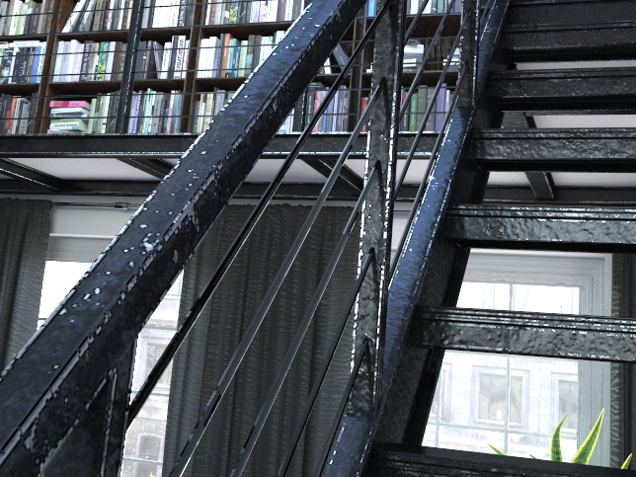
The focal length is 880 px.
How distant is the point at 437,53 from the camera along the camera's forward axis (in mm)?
4353

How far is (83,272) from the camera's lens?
16.4 feet

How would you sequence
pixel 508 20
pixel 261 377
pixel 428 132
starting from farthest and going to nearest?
pixel 261 377
pixel 428 132
pixel 508 20

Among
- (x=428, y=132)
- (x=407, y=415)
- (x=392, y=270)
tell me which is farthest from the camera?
(x=428, y=132)

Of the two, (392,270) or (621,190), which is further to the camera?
(621,190)

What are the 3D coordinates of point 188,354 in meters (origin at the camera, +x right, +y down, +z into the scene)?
(-0.65, 0.57, 4.44)

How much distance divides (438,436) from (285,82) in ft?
12.2

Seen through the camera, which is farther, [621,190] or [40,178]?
[40,178]

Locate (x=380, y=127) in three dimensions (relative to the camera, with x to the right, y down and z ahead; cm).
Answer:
(7, -13, 103)

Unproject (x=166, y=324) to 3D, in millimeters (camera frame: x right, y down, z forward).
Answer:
(-817, 459, 4776)

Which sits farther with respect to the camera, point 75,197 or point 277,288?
point 75,197

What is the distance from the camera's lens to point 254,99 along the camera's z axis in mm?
666

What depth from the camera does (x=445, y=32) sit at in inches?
169

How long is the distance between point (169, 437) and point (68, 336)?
13.5ft

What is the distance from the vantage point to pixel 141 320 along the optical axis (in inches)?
19.8

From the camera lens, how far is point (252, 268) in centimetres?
441

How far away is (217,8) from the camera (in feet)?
14.8

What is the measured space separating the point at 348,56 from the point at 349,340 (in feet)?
4.58

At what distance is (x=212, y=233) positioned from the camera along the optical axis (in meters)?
4.50

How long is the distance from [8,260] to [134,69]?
1628 millimetres

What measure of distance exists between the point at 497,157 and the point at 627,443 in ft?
8.52

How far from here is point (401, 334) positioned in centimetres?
109

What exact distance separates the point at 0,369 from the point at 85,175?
1.13 meters
